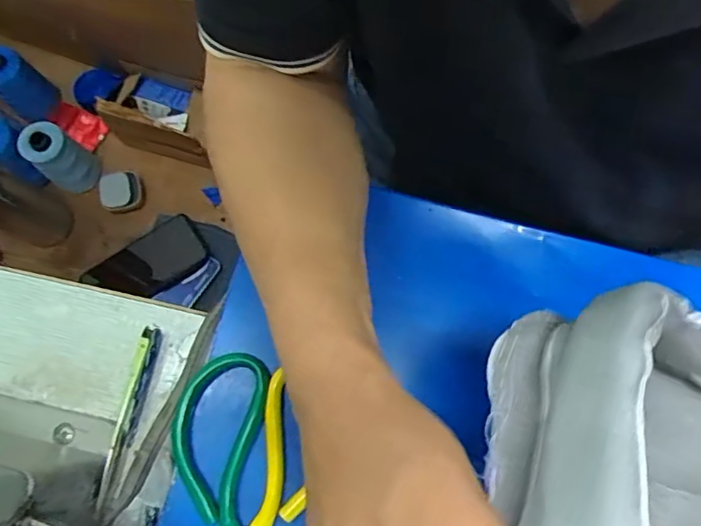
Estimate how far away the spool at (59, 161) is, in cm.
75.5
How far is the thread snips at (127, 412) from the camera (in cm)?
36.7
